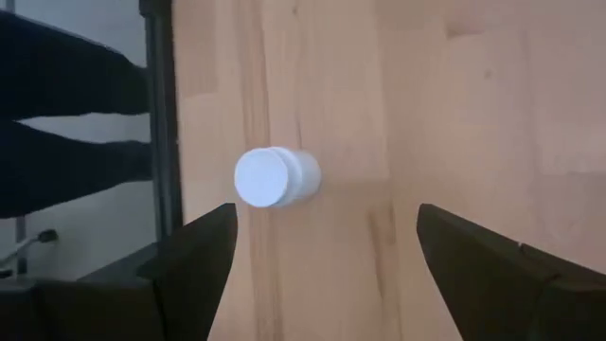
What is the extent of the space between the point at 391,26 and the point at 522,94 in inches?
3.96

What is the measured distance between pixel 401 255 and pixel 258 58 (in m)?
0.195

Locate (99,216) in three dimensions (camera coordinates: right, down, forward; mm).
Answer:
(-710, 164, 1073)

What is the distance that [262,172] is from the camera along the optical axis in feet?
0.597

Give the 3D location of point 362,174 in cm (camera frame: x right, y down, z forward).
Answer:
(4.6, 0.4, 23.4)

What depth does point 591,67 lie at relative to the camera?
18.9 cm

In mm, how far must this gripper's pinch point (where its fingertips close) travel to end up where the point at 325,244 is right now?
140

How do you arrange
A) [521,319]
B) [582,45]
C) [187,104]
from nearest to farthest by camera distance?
[521,319]
[582,45]
[187,104]

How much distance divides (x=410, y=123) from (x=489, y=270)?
16.4 cm

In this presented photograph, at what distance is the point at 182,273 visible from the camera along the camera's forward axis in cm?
6.6

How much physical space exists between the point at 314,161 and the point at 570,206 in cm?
17.0

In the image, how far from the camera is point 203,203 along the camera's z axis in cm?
27.9

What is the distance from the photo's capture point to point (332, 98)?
241mm

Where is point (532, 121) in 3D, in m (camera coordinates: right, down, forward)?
(0.151, -0.031, 0.199)

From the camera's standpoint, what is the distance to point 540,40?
7.76 inches

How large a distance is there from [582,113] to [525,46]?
54mm

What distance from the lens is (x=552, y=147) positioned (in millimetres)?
195

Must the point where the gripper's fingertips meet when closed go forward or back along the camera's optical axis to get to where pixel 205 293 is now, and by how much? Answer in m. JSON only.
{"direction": "back", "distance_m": 0.031}

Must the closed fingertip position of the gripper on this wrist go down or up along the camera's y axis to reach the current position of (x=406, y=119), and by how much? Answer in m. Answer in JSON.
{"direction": "up", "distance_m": 0.055}

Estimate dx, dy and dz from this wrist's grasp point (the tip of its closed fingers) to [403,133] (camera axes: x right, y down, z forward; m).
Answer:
(0.064, -0.045, 0.115)

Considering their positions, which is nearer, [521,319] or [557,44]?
[521,319]

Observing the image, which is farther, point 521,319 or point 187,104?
point 187,104

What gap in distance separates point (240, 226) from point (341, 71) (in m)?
0.154

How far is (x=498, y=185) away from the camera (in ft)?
0.673

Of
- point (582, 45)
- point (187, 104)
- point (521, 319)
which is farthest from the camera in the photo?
point (187, 104)

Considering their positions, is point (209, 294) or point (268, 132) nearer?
point (209, 294)

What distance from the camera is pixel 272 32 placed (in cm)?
25.7
